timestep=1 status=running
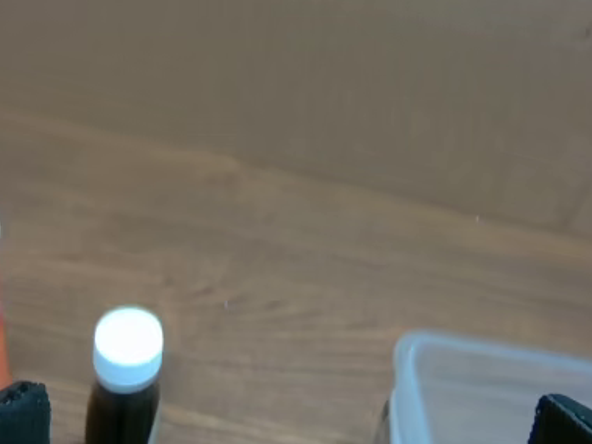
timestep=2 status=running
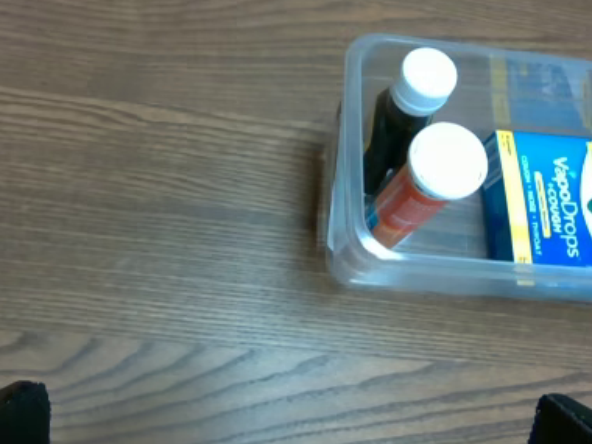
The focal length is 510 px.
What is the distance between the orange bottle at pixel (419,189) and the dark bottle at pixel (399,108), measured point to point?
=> 7.2 centimetres
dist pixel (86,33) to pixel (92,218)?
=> 14.2 centimetres
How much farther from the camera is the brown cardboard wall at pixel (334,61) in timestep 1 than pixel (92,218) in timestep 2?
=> 25.6 centimetres
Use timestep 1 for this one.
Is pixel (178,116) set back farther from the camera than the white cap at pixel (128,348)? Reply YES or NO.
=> YES
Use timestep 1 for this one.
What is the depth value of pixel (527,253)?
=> 60.7 centimetres
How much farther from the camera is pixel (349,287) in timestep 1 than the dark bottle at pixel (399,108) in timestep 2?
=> 20.0 centimetres
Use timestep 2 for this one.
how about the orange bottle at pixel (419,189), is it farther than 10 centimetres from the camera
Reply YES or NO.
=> YES
